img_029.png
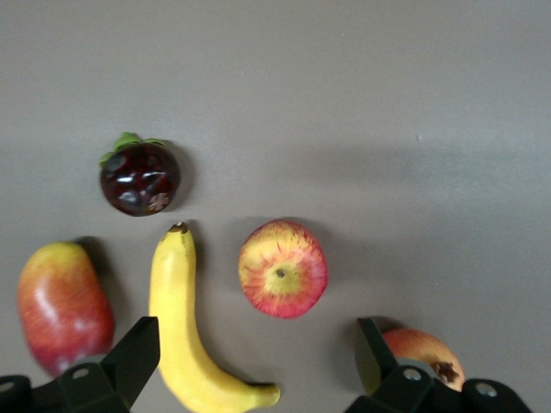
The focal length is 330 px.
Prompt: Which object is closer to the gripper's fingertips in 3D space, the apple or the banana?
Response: apple

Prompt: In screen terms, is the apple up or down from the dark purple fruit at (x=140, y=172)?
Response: down

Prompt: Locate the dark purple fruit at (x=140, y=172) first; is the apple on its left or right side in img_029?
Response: right

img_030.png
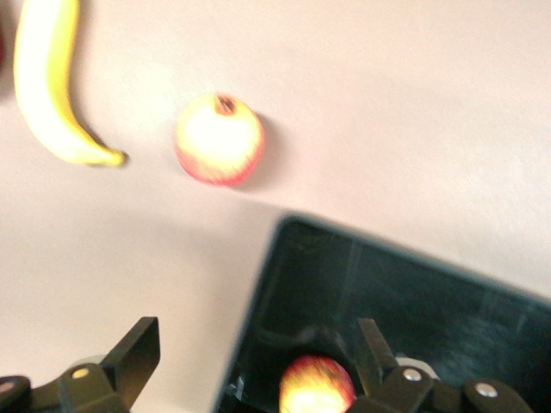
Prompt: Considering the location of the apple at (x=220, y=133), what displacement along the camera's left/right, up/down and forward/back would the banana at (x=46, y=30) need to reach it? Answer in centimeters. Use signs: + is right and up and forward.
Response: [+18.2, -11.7, -6.2]

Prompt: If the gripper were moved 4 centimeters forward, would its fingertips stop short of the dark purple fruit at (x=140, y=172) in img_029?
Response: Yes.

